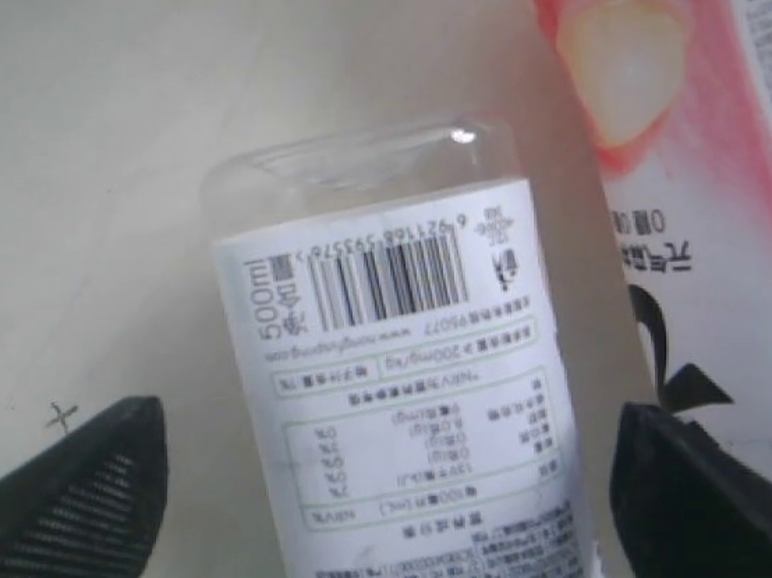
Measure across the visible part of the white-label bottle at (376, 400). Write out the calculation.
True size ~ 5.8 cm
Endpoints: (252, 423), (564, 366)
Size in the image = sqrt((564 - 252)**2 + (423 - 366)**2) = 317 px
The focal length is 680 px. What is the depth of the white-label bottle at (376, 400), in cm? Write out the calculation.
Distance = focal length * true size / size in the image = 680 * 5.8 / 317 = 12.4 cm
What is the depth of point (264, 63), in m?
0.170
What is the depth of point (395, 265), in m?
0.113
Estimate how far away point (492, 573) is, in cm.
11.9
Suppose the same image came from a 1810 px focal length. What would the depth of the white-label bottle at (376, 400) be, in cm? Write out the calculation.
Distance = focal length * true size / size in the image = 1810 * 5.8 / 317 = 33.1 cm
